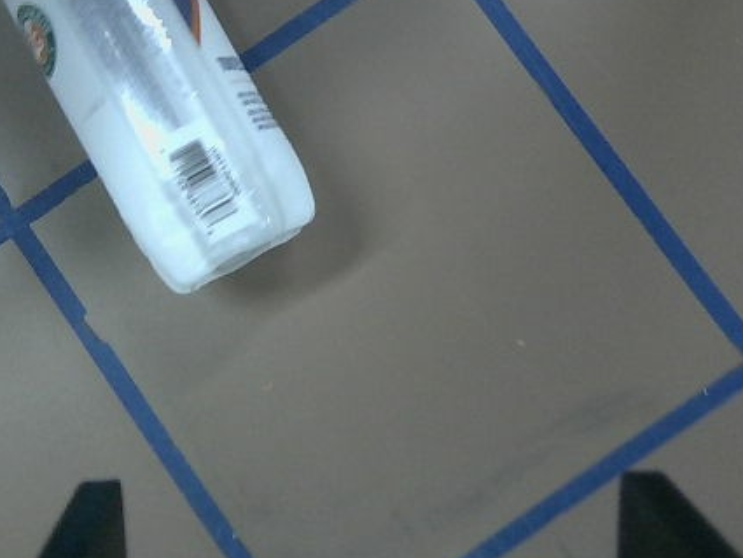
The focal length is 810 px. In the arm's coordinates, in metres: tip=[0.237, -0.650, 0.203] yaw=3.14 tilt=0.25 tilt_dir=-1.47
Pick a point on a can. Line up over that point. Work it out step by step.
Can: pixel (194, 163)
Going straight down, the gripper lands at: (348, 390)
Error right in the picture ≈ -0.056 m
Error up in the picture ≈ 0.092 m
Picture right, in the arm's axes = (cos(yaw), sin(yaw)) = (cos(3.14), sin(3.14)) = (-1.000, 0.002)
Picture up, in the arm's axes = (-sin(yaw), cos(yaw)) = (-0.002, -1.000)
Move = error right * picture right + error up * picture up = -0.056 * (-1.000, 0.002) + 0.092 * (-0.002, -1.000) = (0.056, -0.092) m
Target = tip + move = (0.237, -0.650) + (0.056, -0.092) = (0.293, -0.742) m
Distance to move = sqrt(0.056^2 + (-0.092)^2) = 0.108 m
Already lined up (within 0.02 m)? 0.108 >= 0.02, so no
